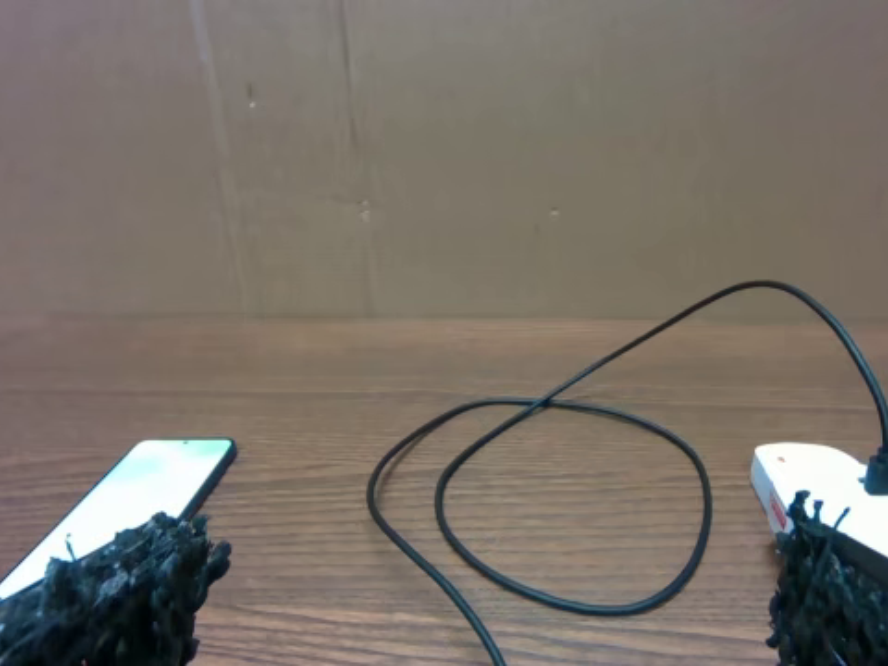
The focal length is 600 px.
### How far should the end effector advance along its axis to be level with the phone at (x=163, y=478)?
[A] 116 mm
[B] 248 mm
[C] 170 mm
B

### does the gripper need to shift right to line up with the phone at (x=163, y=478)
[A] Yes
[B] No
B

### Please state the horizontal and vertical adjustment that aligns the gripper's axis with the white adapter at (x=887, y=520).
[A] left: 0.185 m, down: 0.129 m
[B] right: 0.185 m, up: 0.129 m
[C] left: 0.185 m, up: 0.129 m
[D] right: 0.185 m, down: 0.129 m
D

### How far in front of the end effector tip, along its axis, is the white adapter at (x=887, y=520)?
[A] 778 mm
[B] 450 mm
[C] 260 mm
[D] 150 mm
D

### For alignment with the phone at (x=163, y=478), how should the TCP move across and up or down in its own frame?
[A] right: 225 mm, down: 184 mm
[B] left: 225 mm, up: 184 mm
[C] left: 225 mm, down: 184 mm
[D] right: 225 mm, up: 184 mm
C

